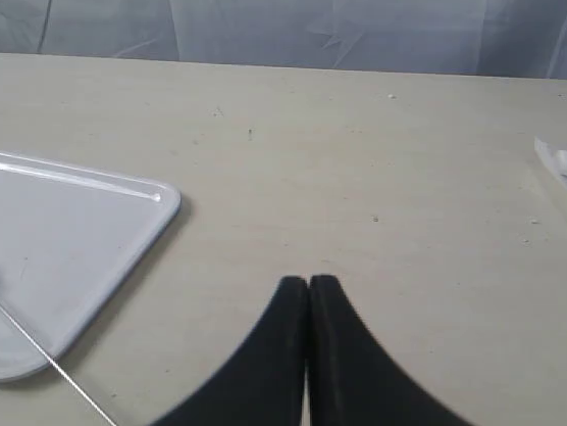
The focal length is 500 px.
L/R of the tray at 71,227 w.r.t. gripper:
left
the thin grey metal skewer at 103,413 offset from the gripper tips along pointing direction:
111mm
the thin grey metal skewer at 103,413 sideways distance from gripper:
left 110mm
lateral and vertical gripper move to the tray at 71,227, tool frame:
left 183mm and down 101mm
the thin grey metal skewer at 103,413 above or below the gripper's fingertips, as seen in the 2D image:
below
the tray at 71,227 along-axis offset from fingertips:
258mm
